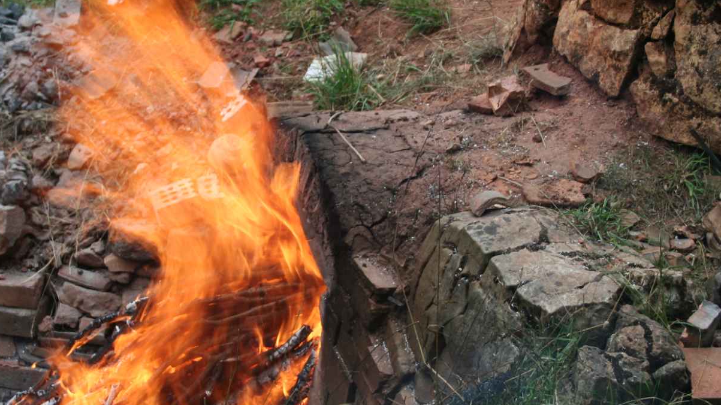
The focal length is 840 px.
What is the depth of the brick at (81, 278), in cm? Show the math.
Endpoints: (57, 271), (112, 284)
Real size ≈ 33.6 cm
Apparent size = √((112 − 57)² + (284 − 271)²) = 57 px
Distance from the camera = focal length × real size / apparent size = 840 × 33.6 / 57 = 495.2 cm
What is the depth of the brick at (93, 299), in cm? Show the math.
Endpoints: (56, 291), (121, 307)
Real size ≈ 39.9 cm
Apparent size = √((121 − 56)² + (307 − 291)²) = 67 px
Distance from the camera = focal length × real size / apparent size = 840 × 39.9 / 67 = 500.2 cm
